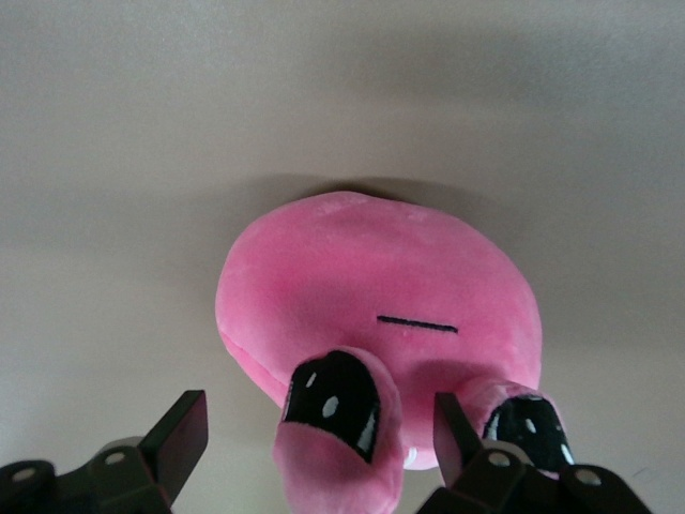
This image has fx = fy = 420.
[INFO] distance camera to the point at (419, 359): 174 mm.
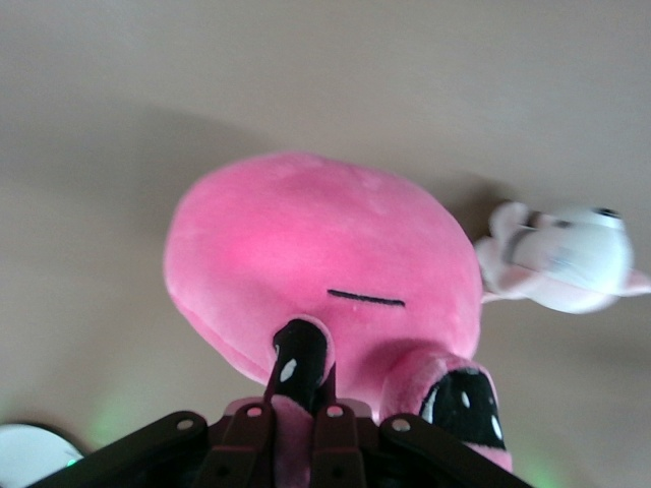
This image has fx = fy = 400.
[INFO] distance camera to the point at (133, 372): 576 mm.
